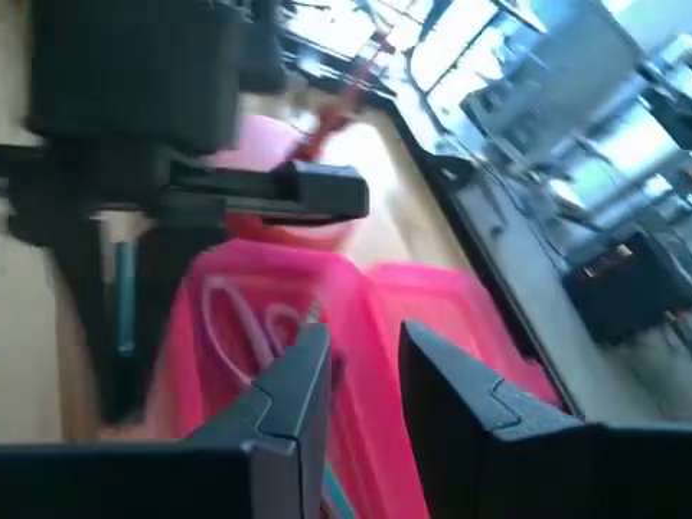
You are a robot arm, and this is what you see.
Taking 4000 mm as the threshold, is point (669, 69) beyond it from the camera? nope
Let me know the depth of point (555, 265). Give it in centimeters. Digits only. 304.9
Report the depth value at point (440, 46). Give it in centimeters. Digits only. 299.8
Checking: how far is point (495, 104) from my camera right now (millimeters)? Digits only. 2325
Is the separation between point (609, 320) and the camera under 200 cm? nope
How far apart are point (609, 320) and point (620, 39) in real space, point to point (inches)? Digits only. 61.4
